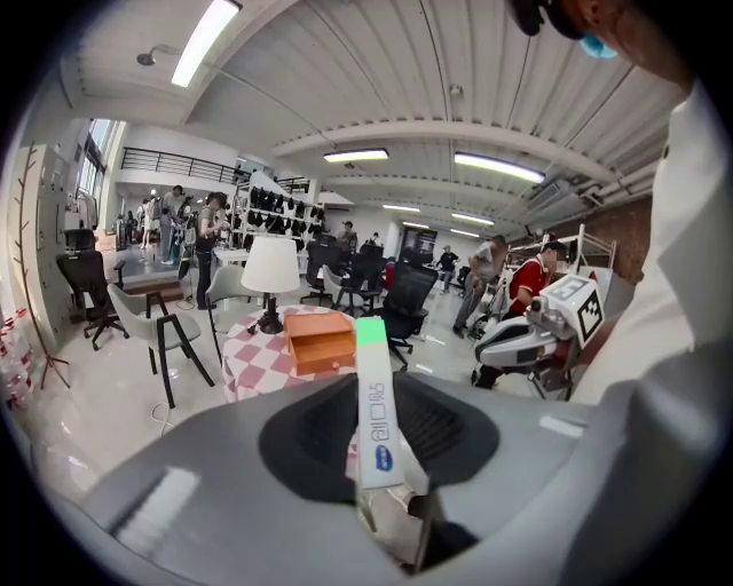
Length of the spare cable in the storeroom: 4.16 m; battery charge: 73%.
What is the distance between the package @ (375, 413) and pixel (307, 136), measured point to point?

The Euclidean distance from the package @ (375, 413) to pixel (307, 136) measures 3.88 metres.

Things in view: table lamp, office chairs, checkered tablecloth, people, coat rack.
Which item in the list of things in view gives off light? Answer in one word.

Lamp

How far off is pixel (416, 187) from whoever took this picture?

The distance between the lens and pixel (416, 187) is 3.70 metres.

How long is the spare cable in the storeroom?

The spare cable in the storeroom is 4.16 m long.

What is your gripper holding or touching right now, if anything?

The gripper is holding a slim white box with a green end and blue markings.

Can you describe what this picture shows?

A fisheye view of a large, bright workspace shows a gripper holding a slim box in front of a round table with a checkered cloth, a white-shaded lamp and an orange-brown box, with chairs and several people beyond.

